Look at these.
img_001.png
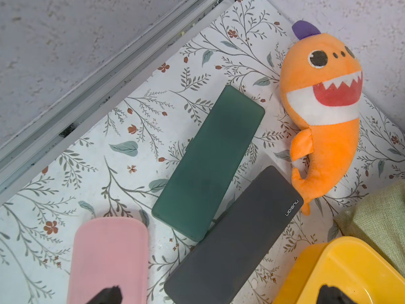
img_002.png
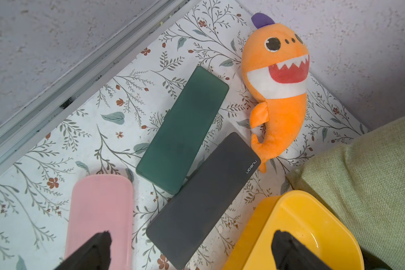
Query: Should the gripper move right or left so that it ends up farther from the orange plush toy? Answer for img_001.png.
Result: left
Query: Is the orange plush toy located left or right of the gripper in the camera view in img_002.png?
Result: right
